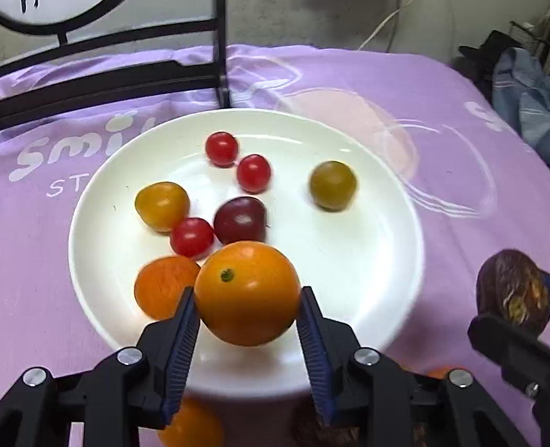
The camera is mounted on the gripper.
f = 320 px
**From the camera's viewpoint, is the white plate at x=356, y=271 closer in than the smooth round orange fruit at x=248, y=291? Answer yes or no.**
no

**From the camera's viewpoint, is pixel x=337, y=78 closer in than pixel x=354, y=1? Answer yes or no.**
yes

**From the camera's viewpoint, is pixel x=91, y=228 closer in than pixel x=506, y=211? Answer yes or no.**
yes

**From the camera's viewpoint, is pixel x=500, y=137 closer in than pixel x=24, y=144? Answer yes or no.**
no

